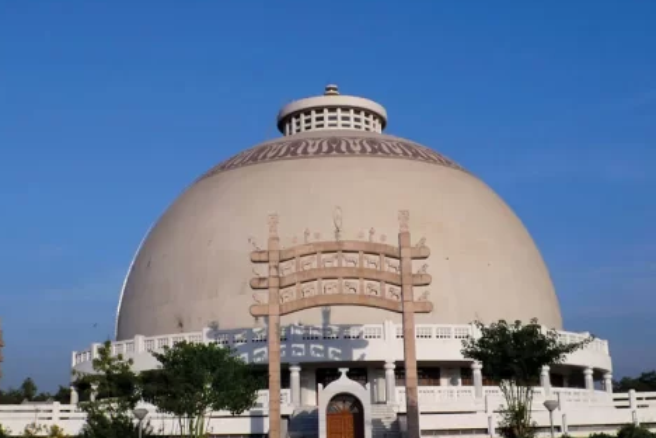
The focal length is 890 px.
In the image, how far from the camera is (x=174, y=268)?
42.6 metres

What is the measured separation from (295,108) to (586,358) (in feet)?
71.2

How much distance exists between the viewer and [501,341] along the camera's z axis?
29.9 metres

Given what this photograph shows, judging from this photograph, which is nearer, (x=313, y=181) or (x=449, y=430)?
(x=449, y=430)

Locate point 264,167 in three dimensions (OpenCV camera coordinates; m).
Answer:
(-3.19, -2.56, 44.45)

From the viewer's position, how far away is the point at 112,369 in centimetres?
2802

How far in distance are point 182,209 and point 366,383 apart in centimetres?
1476

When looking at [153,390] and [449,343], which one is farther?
[449,343]

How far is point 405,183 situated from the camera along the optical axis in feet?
141

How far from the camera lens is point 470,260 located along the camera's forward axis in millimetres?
41118

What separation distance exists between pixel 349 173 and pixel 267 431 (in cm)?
1686

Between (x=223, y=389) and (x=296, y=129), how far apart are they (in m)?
25.3

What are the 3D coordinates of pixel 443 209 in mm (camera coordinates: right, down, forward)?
(5555, -438, 42511)

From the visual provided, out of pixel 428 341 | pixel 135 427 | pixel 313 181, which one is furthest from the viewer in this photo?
pixel 313 181

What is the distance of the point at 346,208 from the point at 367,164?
3680 millimetres

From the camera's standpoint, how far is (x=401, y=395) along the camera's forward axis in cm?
3387

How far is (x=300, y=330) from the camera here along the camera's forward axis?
116 ft

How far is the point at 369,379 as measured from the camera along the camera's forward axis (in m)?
36.6

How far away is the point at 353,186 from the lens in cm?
4221

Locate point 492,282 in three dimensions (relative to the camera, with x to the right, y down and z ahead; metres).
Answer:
(7.64, 2.96, 41.05)

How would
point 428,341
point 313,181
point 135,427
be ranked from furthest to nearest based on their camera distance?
point 313,181, point 428,341, point 135,427

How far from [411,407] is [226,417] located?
22.6ft

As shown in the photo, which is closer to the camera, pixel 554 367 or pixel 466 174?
pixel 554 367
